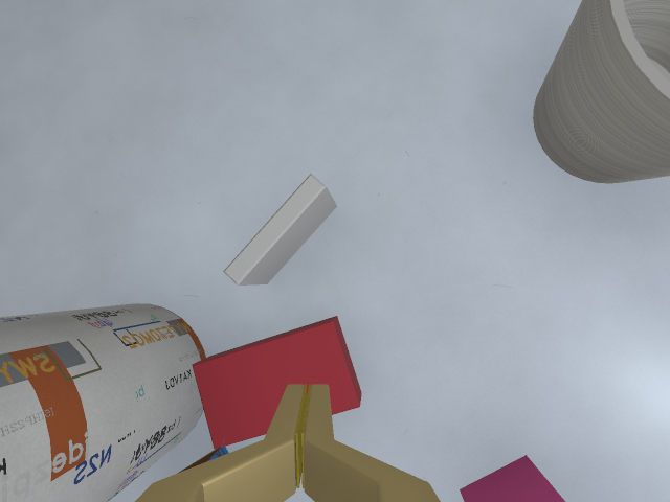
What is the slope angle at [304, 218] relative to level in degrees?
89
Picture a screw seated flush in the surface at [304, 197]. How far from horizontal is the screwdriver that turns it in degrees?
89
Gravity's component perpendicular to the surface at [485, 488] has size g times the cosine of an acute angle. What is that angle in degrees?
90
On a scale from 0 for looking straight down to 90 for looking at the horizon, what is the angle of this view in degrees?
8
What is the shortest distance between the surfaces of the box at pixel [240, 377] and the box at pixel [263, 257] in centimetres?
2.5
